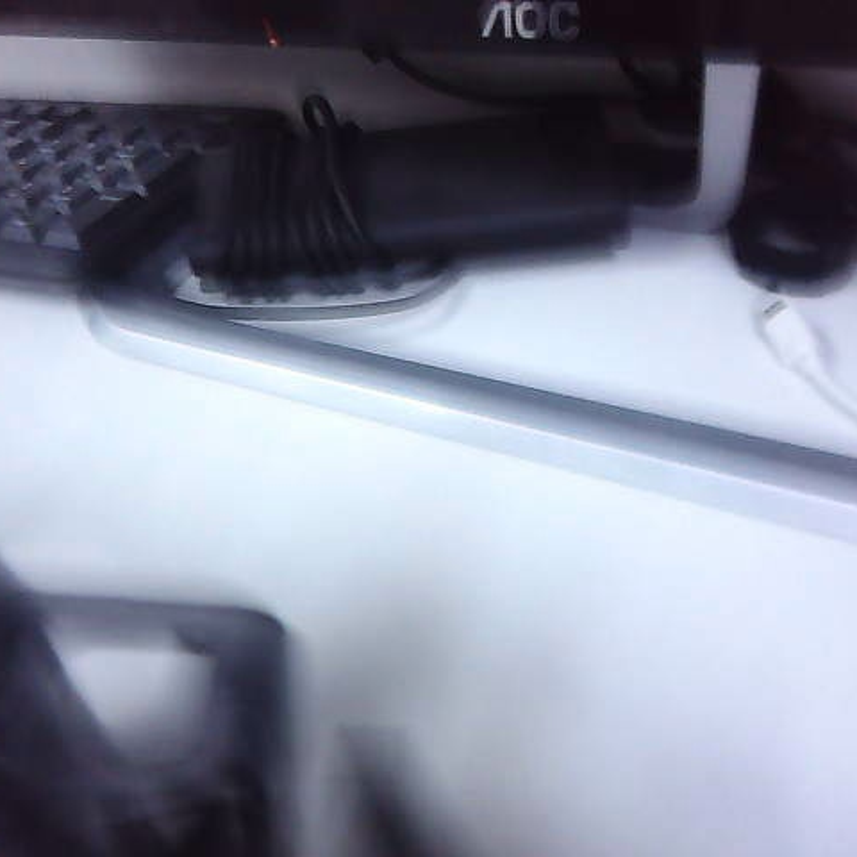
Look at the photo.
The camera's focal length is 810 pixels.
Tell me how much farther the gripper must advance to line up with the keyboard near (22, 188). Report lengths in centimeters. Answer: 23.9 centimeters.
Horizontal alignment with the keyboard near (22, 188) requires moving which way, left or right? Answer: Left.
